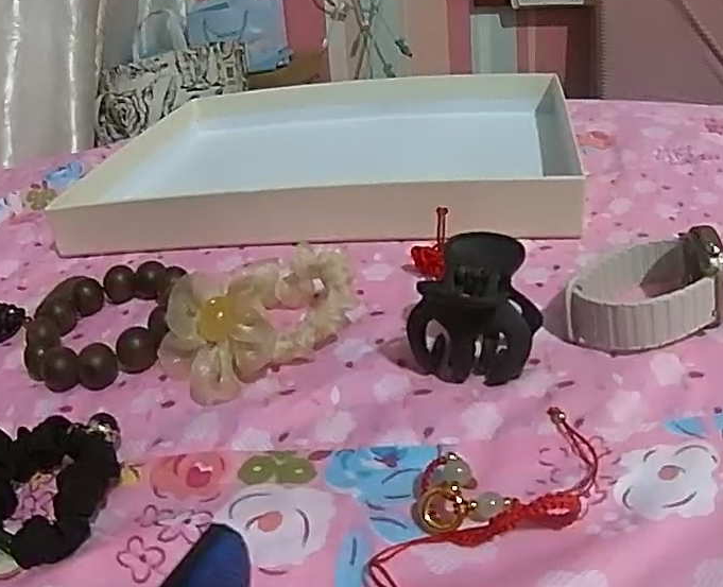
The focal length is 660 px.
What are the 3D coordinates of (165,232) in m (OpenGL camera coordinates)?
(-0.119, 0.037, -0.382)

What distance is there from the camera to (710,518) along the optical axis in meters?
0.17

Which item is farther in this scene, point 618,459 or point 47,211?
point 47,211

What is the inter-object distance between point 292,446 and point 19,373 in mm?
167

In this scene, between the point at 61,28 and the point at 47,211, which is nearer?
the point at 47,211

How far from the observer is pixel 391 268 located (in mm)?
331

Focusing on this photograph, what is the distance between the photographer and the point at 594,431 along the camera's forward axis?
209mm

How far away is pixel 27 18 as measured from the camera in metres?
0.72

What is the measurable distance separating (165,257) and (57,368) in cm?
12.3

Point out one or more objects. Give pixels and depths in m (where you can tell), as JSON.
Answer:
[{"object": "pale band", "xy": [644, 290]}, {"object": "empty white tray", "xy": [322, 226], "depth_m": 0.360}, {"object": "cream flower hair tie", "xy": [253, 322]}, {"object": "black scrunchie", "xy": [35, 491], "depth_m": 0.222}, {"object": "brown bead bracelet", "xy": [88, 327]}, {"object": "red cord charm", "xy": [481, 507]}]

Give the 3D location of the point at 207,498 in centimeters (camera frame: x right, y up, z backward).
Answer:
(-5.4, -6.7, -20.8)

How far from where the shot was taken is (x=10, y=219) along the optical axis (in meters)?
0.48

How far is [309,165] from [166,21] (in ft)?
2.39

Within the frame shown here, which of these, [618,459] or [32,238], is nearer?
[618,459]

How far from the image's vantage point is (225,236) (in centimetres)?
37.5

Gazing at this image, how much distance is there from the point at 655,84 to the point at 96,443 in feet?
3.84

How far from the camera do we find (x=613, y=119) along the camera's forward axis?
1.604ft

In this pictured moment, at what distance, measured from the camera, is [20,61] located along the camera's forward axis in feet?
2.41
